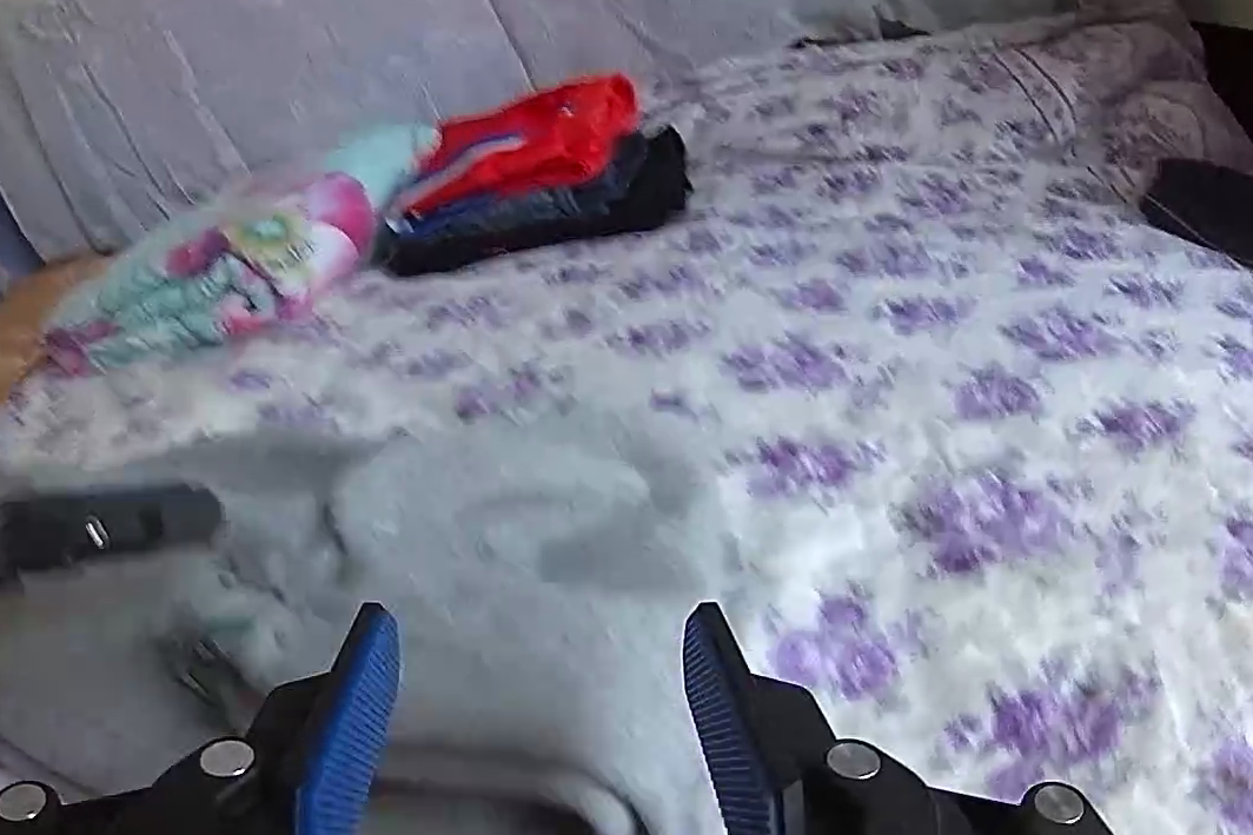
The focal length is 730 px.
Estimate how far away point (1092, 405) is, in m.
0.262
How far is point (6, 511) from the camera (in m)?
0.150
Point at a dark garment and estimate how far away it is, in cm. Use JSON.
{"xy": [645, 190], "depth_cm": 66.9}
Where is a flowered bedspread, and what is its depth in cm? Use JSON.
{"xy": [1078, 504], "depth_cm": 21.7}
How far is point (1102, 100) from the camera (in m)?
0.525
